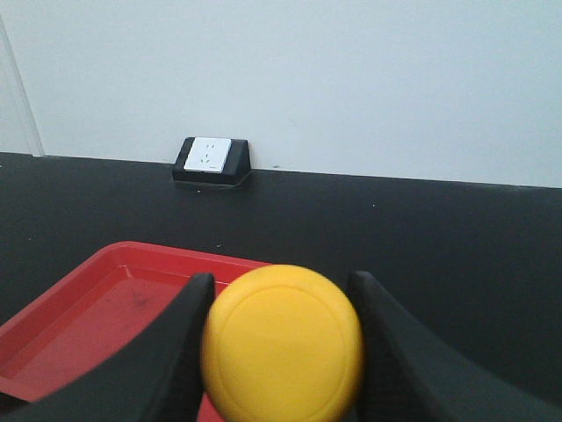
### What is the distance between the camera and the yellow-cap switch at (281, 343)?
98mm.

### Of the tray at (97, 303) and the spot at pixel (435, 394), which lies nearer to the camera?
The spot at pixel (435, 394).

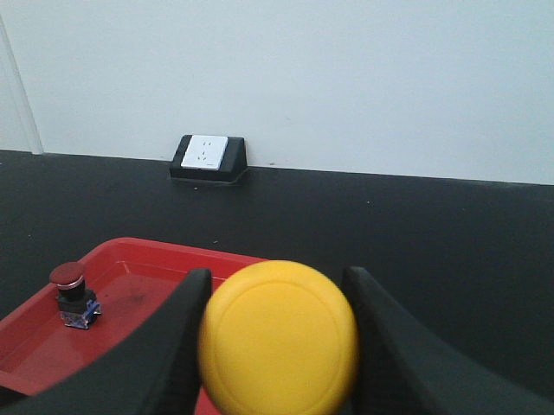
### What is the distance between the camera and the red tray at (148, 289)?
585mm.

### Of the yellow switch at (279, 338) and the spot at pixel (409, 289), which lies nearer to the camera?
The yellow switch at (279, 338).

